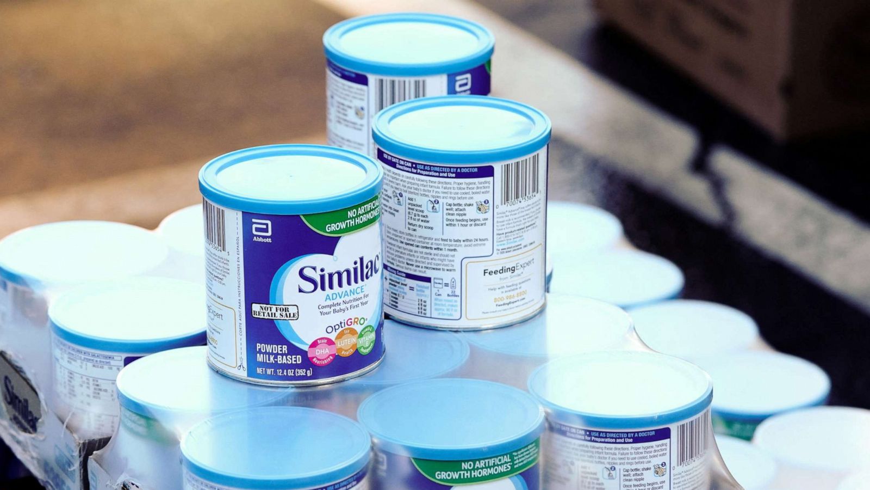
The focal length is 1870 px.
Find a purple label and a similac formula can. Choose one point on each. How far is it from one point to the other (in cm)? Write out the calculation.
Purple label: pixel (310, 300), depth ≈ 106.0 cm
Similac formula can: pixel (293, 263), depth ≈ 105.2 cm
Offset in the image plane ≈ 2.3 cm
Depth offset = 106.0 − 105.2 = 0.8 cm
Straight-line distance = √(offset in the image plane² + depth offset²) = √(2.3² + 0.8²) = 2.4 cm
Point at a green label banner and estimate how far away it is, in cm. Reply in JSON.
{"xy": [480, 466], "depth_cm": 101.3}
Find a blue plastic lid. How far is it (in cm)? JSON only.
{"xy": [621, 389], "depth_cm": 108.8}
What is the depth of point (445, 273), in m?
1.14
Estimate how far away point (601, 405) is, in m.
1.06
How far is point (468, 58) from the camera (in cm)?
127.0
